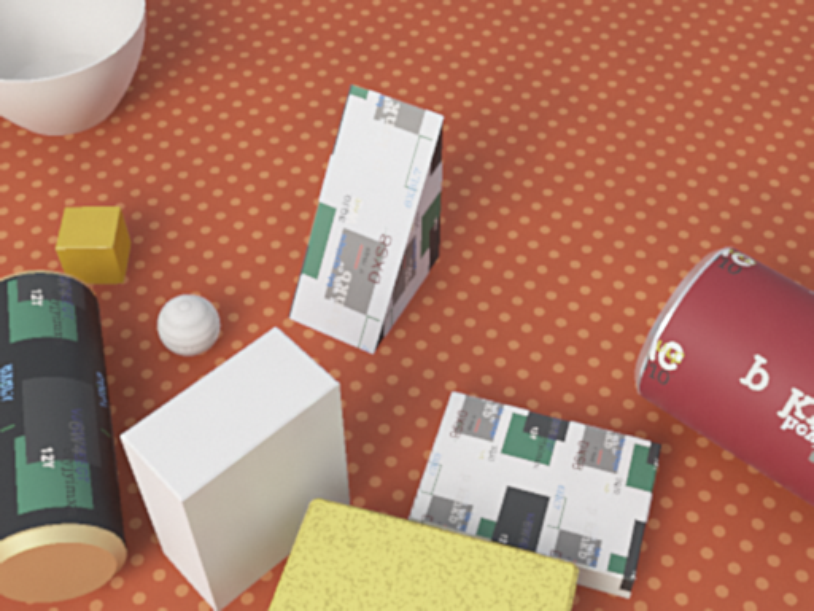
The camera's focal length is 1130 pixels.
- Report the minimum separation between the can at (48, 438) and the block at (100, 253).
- 3 centimetres.
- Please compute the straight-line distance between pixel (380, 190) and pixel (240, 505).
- 17 centimetres.
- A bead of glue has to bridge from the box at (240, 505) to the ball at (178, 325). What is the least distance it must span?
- 6 centimetres.
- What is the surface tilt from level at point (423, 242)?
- 90°.
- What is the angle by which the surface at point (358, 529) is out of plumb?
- 90°.
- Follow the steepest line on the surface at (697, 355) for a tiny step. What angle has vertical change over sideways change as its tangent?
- 53°.
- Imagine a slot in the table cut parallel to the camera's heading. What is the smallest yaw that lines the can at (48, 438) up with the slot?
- 14°.
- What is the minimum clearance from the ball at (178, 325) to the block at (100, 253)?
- 4 centimetres.
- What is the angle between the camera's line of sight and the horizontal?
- 51°.
